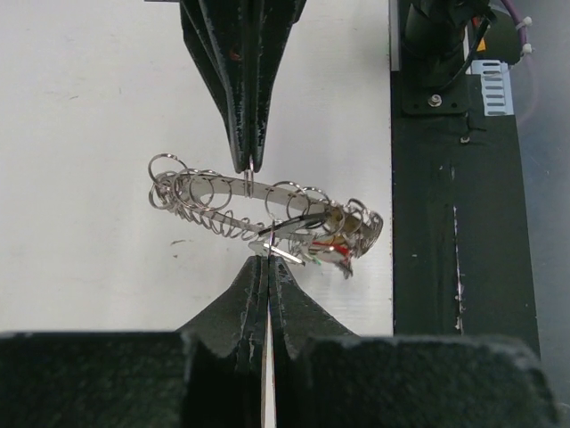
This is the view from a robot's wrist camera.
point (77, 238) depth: 42.9 centimeters
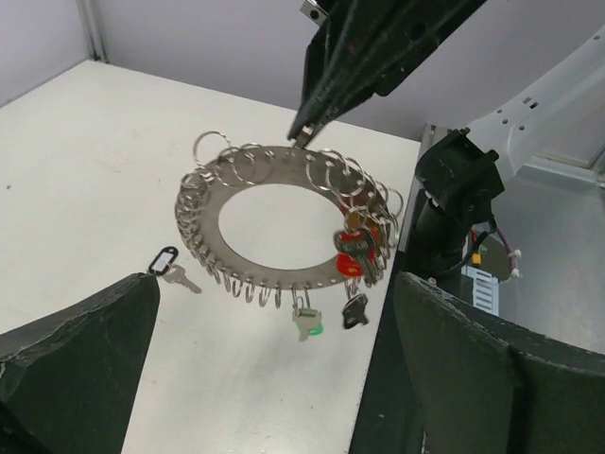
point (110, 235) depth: 48.5 centimeters
